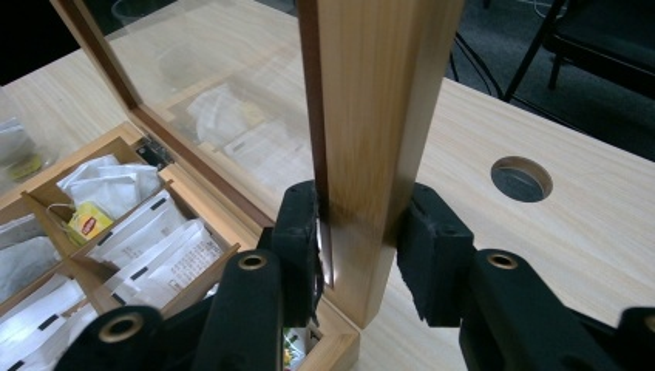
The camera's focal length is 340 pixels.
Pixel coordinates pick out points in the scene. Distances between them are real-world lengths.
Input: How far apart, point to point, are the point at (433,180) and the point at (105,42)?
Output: 10.3 inches
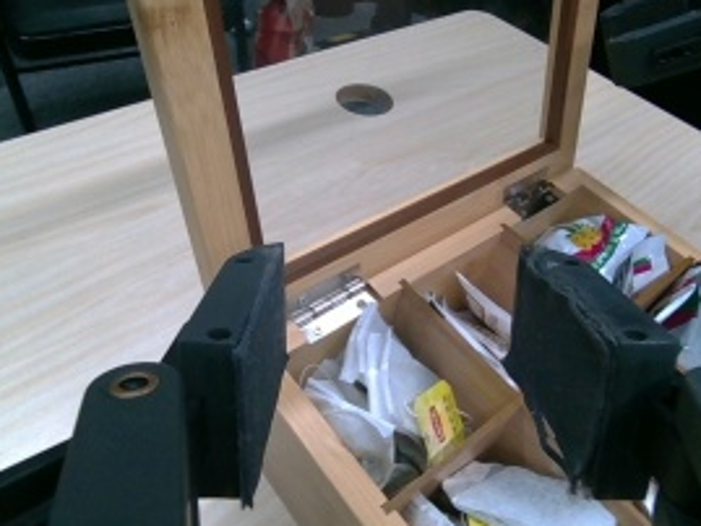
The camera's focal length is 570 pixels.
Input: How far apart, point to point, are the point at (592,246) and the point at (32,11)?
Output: 39.8 inches
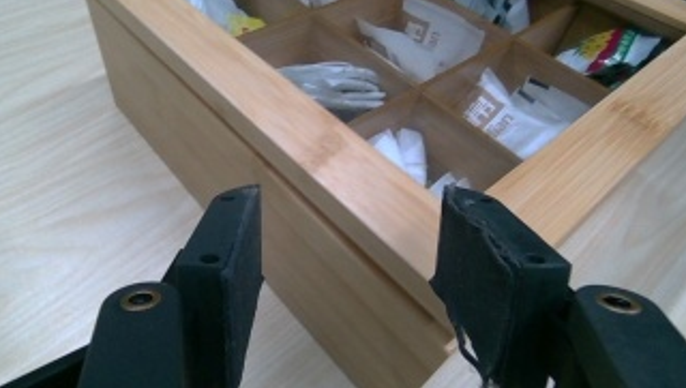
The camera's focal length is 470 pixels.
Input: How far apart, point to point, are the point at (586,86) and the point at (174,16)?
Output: 7.1 inches
